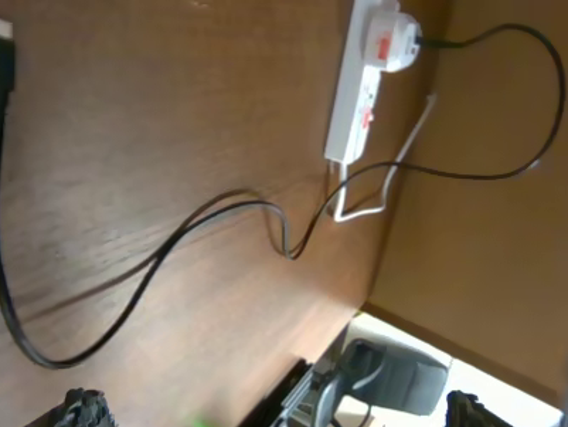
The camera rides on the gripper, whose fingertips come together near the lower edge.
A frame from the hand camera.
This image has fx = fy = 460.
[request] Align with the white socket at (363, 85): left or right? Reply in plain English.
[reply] Right, no doubt.
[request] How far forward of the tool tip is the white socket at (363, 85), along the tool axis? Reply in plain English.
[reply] Estimated 41.9 centimetres.
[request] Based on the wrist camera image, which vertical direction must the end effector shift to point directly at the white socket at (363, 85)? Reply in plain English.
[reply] Direction: up.
